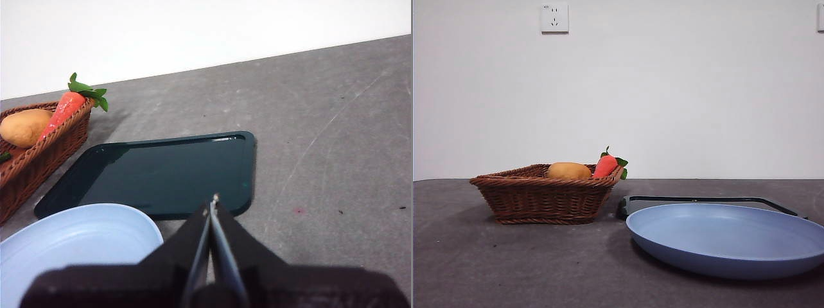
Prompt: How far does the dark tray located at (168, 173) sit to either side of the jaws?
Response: Left by 2.2 inches.

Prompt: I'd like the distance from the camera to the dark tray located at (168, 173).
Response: 14.6 inches.

